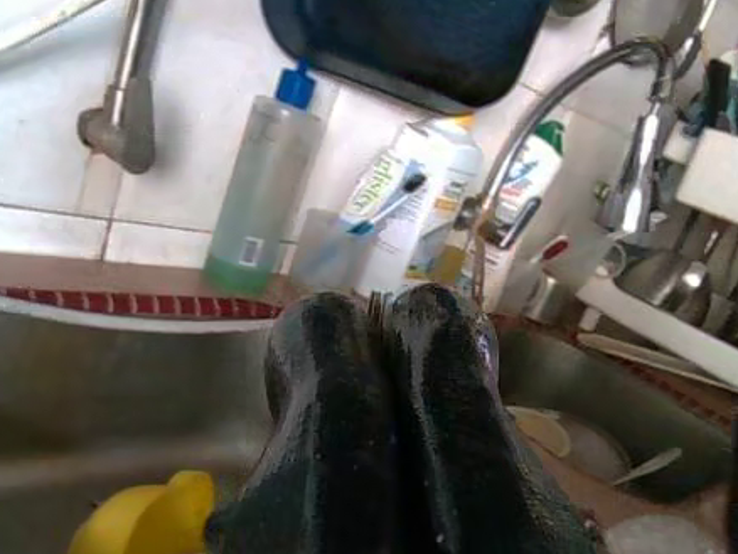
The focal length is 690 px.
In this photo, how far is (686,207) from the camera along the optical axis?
0.907 metres

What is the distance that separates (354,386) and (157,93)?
516mm

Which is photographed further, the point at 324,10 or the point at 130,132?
the point at 324,10

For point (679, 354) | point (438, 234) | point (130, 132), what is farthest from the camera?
point (679, 354)

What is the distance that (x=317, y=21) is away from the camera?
553mm

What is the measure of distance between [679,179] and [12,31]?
2.523ft

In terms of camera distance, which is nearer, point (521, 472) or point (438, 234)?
point (521, 472)

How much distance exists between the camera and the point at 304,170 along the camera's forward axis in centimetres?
59.8

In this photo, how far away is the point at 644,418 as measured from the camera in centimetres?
77.7

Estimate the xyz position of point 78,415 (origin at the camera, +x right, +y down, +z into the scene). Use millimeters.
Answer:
(-220, 104, 495)

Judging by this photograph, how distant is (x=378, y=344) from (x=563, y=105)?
2.589ft

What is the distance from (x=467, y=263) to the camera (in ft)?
2.692

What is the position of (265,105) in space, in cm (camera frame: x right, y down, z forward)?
(-8.7, -14.2, 56.5)

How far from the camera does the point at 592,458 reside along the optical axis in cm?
75.7

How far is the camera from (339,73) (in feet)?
2.019

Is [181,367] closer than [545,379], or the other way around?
[181,367]

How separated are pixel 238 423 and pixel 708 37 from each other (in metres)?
0.777

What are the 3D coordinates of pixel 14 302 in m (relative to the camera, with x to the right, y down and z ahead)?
(-0.235, 0.017, 0.434)

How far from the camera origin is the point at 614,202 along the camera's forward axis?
0.863m

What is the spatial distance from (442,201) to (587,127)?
30.6cm

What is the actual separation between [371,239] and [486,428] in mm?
589

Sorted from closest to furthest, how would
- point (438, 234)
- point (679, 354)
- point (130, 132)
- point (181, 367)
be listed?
point (130, 132)
point (181, 367)
point (438, 234)
point (679, 354)

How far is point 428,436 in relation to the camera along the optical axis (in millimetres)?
69
